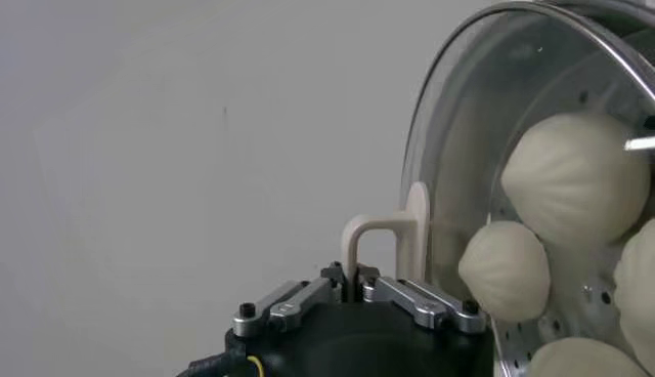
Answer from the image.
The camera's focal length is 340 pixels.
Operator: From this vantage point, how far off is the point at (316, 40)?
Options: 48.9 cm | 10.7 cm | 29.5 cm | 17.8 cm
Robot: 48.9 cm
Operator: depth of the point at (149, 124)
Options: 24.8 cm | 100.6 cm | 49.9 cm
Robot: 49.9 cm
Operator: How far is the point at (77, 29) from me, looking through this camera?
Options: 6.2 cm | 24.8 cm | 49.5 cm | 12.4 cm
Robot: 49.5 cm
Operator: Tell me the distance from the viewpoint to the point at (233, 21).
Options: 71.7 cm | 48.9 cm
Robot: 48.9 cm
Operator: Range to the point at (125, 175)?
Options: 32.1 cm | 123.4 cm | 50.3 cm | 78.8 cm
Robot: 50.3 cm
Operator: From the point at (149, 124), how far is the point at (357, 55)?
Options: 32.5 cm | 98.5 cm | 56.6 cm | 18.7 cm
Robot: 32.5 cm
